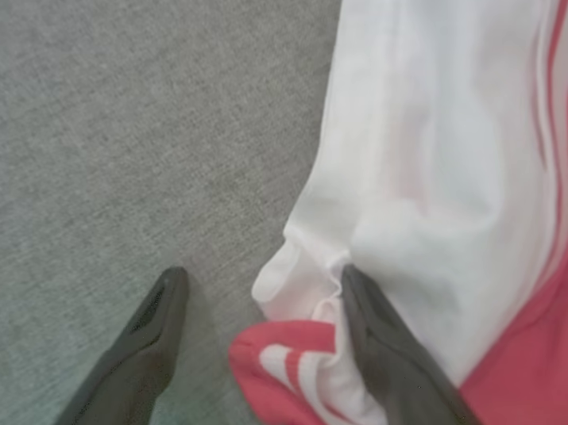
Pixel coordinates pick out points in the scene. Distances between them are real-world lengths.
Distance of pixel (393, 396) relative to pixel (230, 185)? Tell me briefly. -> Close to 66 mm.
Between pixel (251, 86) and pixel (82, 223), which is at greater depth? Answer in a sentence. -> It's pixel (251, 86).
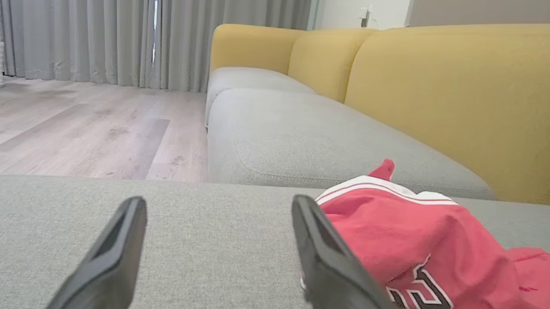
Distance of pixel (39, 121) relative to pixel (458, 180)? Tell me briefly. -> Close to 2103 mm.
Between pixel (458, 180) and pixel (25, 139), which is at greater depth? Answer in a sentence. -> It's pixel (25, 139).
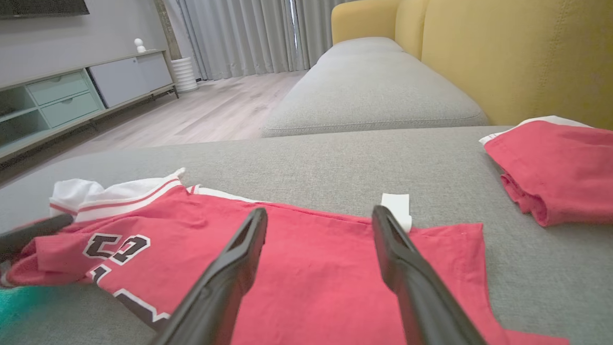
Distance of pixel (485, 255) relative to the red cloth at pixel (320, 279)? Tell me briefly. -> Close to 116 mm.
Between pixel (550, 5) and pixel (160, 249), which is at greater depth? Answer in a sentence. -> It's pixel (550, 5).
